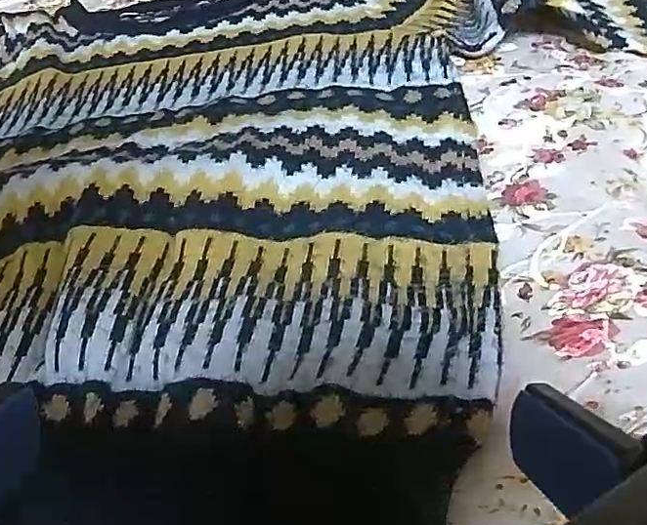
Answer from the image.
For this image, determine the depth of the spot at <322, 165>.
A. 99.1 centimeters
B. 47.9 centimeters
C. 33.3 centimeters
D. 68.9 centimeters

C.

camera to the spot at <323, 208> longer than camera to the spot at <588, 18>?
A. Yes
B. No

B.

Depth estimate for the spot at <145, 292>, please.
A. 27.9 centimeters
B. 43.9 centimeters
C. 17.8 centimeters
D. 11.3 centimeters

A.

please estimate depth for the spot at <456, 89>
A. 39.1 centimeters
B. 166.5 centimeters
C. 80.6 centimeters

A.

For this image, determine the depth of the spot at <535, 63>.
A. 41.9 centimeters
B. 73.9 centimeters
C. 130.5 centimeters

A.

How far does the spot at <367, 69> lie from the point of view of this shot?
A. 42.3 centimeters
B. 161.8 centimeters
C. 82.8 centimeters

A.

